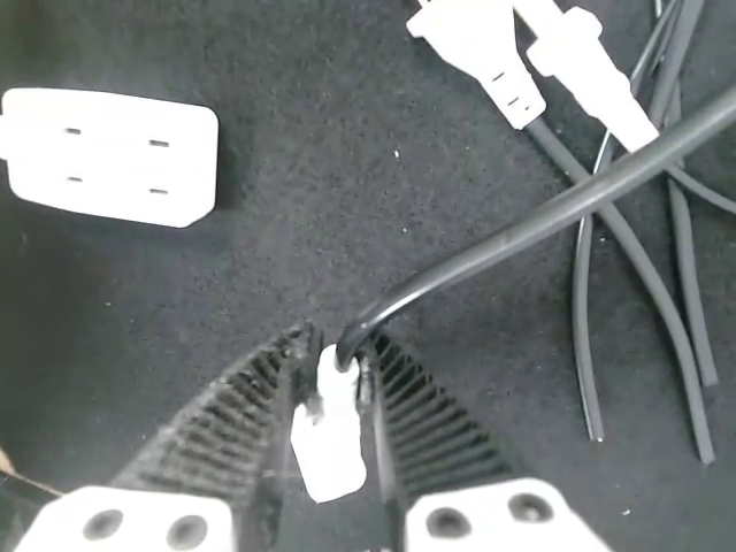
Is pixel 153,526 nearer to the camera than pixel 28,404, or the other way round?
pixel 153,526
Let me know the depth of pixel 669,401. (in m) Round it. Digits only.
0.16
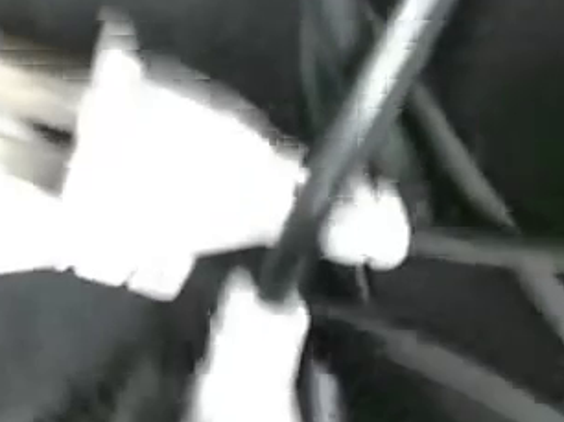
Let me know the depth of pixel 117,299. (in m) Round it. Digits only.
0.11
